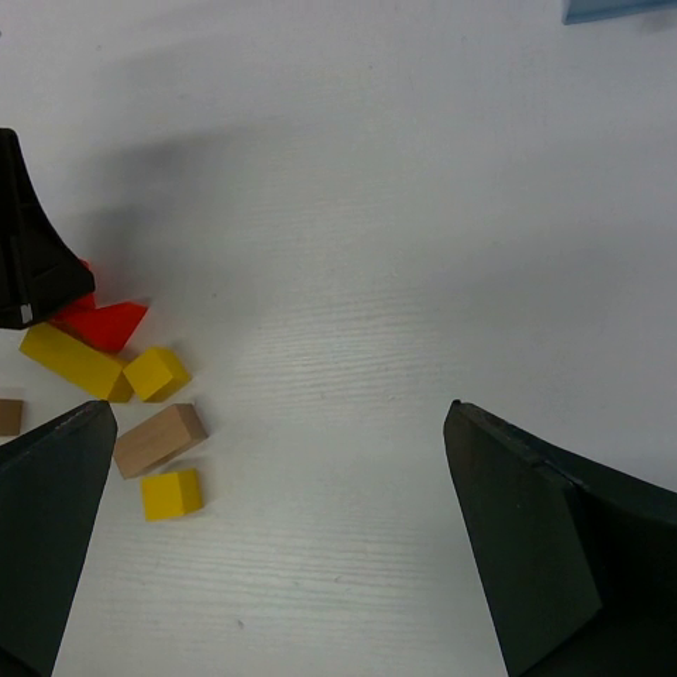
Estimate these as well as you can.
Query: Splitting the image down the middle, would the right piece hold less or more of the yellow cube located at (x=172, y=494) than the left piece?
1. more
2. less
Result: 2
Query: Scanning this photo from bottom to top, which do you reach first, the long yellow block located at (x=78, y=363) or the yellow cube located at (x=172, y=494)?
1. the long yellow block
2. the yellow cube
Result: 2
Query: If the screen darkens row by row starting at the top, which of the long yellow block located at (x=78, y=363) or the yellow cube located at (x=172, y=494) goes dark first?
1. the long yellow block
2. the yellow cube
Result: 1
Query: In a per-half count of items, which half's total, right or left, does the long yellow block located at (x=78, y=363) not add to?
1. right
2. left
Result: 1
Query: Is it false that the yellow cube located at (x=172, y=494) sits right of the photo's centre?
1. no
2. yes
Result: 2
